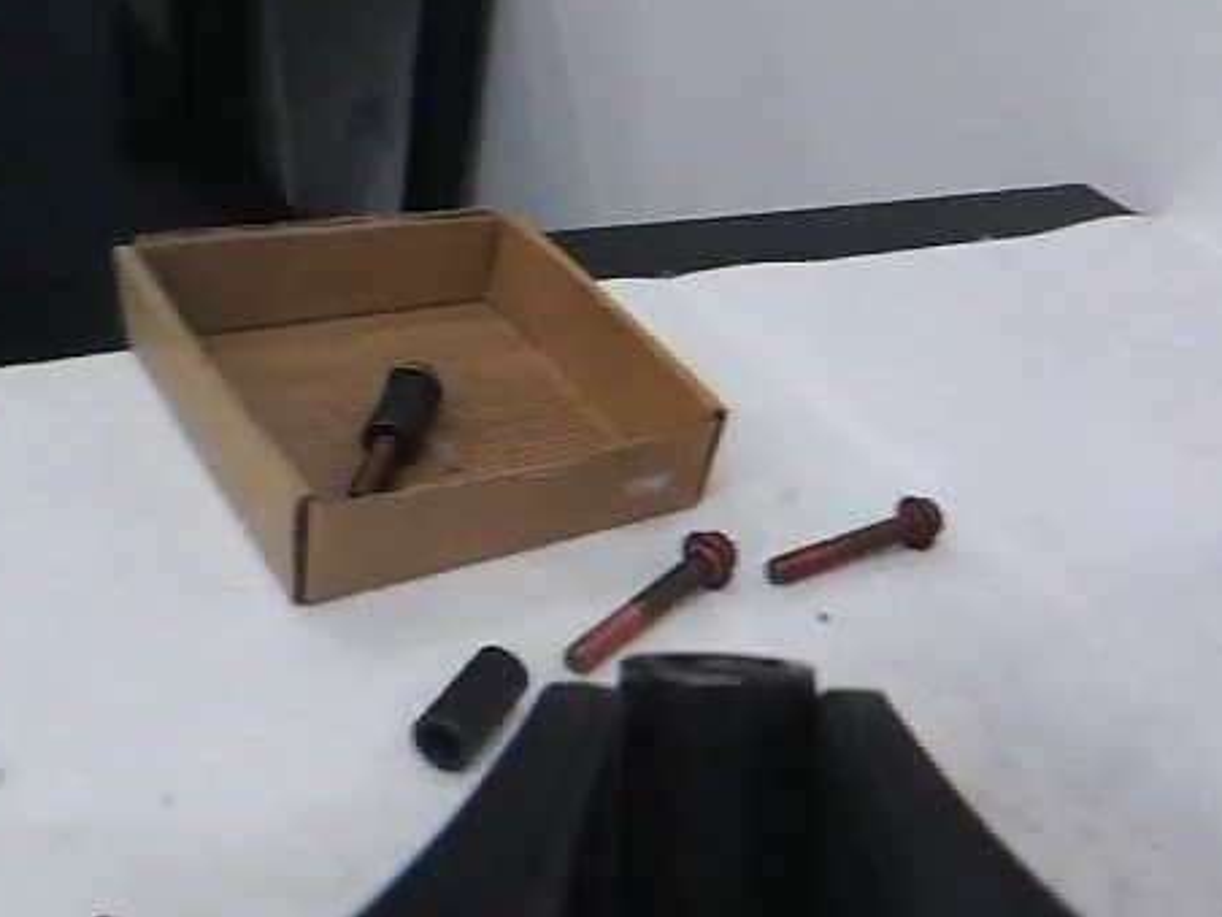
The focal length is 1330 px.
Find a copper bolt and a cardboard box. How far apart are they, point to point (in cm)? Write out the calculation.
Copper bolt: pixel (917, 526), depth ≈ 47.3 cm
Cardboard box: pixel (269, 331), depth ≈ 50.3 cm
Offset across the image ≈ 24.9 cm
Depth offset = 50.3 - 47.3 = 3.0 cm
Straight-line distance = √(offset across the image² + depth offset²) = √(24.9² + 3.0²) = 25.1 cm
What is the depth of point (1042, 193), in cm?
84.2
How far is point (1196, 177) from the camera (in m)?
0.826
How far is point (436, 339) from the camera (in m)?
0.526
